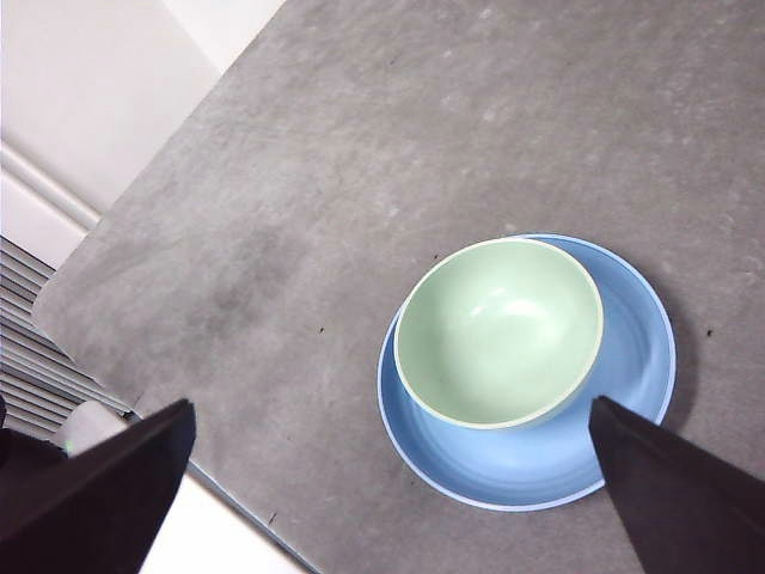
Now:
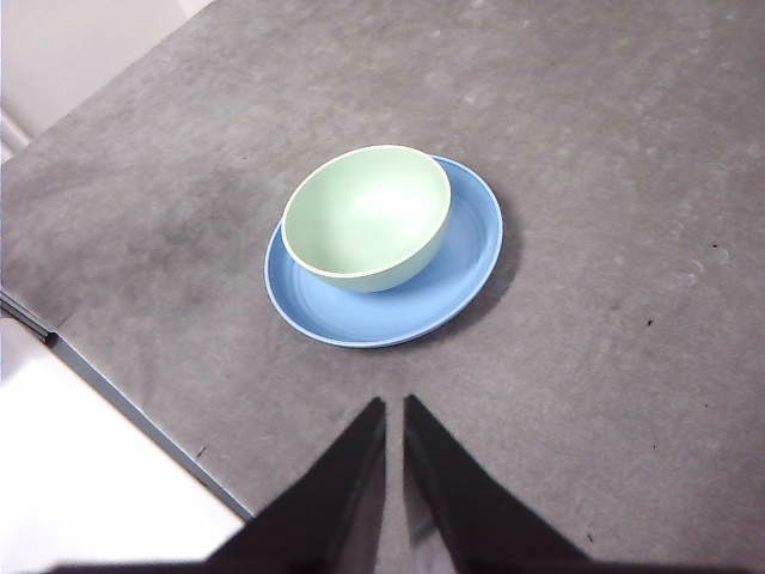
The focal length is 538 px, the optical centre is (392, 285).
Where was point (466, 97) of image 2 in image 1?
[485, 115]
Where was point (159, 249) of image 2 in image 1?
[214, 316]
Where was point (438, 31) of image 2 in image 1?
[448, 51]
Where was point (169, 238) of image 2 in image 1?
[221, 305]
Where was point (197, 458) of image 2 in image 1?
[270, 524]
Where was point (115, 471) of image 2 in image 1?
[198, 543]
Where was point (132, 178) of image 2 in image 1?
[182, 250]
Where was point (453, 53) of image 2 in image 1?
[466, 71]
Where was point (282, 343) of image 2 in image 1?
[335, 398]
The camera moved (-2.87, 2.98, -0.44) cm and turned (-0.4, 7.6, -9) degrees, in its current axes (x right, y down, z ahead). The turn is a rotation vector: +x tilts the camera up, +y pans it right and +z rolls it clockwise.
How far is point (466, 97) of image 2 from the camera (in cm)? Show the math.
Same point in image 1: (485, 115)
Lens distortion: small
Corrected for the turn = (485, 115) rotated by (0.4, -7.6, 9) degrees = (438, 125)
Parallax in x = 438 - 466 = -28 px
Pixels from centre = 438 - 392 = 46 px
Depth = (focal length * move right - pixels from centre * move ahead) / parallax = (538 * (-2.87) - 46 * (-0.44)) / (-28) = (-1544.06 - (-20.24)) / (-28) = -1523.82 / (-28) = 54.4 cm
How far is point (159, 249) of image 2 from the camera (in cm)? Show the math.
Same point in image 1: (214, 316)
Lens distortion: small
Corrected for the turn = (214, 316) rotated by (0.4, -7.6, 9) degrees = (128, 278)
Parallax in x = 128 - 159 = -31 px
Pixels from centre = 128 - 392 = -264 px
Depth = (focal length * move right - pixels from centre * move ahead) / parallax = (538 * (-2.87) - (-264) * (-0.44)) / (-31) = (-1544.06 - 116.16) / (-31) = -1660.22 / (-31) = 53.6 cm
